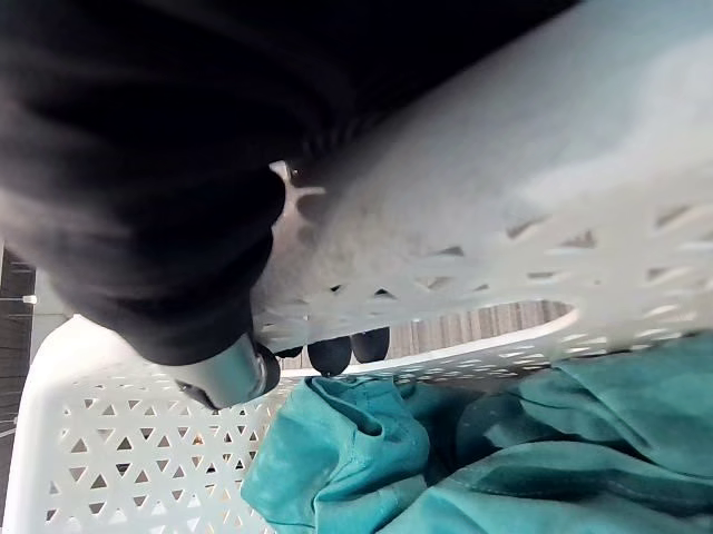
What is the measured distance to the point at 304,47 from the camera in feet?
0.132

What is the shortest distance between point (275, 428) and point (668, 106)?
172 mm

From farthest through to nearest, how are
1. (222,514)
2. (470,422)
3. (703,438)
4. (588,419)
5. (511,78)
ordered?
(222,514) → (470,422) → (588,419) → (703,438) → (511,78)

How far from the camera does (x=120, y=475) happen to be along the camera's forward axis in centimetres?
16.1

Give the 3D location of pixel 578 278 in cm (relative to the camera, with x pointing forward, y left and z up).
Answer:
(7.0, -4.8, 0.0)

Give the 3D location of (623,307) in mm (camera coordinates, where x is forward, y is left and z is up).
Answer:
(85, -70, -7)

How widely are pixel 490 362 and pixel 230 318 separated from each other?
0.116 metres

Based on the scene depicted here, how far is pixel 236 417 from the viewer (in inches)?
8.21

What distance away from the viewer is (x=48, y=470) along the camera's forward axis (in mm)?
139

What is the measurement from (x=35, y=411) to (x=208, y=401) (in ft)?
0.367

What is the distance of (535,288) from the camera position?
0.242ft

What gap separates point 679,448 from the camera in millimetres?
101

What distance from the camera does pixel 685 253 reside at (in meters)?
0.061

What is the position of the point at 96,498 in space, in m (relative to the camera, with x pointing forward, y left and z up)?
(0.151, 0.115, -0.100)

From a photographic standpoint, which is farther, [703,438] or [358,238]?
[703,438]

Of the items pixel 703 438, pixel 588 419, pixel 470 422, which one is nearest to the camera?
pixel 703 438

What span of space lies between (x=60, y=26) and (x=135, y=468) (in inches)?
7.71

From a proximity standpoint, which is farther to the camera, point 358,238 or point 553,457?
point 553,457

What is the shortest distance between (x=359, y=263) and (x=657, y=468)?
0.395 ft

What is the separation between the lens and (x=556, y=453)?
0.118m

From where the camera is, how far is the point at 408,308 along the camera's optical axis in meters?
0.081
